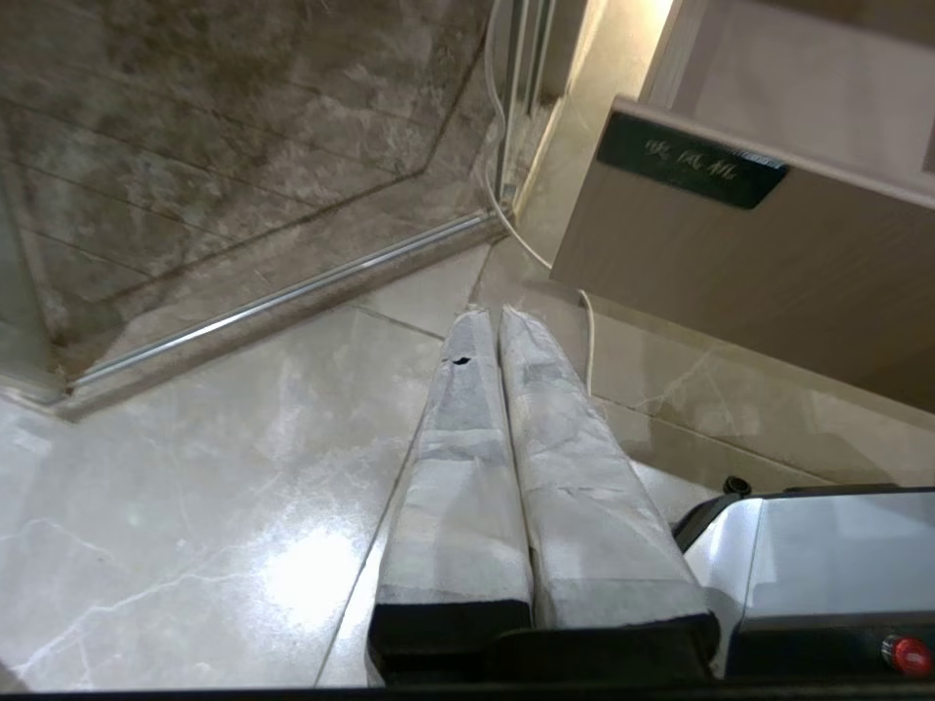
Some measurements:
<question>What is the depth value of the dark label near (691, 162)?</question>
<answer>I'd estimate 34.8 centimeters.</answer>
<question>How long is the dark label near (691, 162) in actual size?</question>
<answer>About 9.8 centimeters, I think.</answer>
